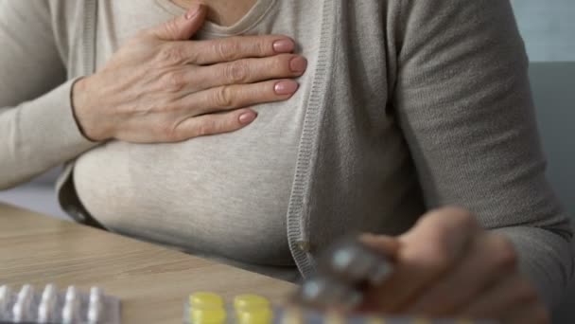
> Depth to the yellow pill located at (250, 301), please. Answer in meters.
0.494
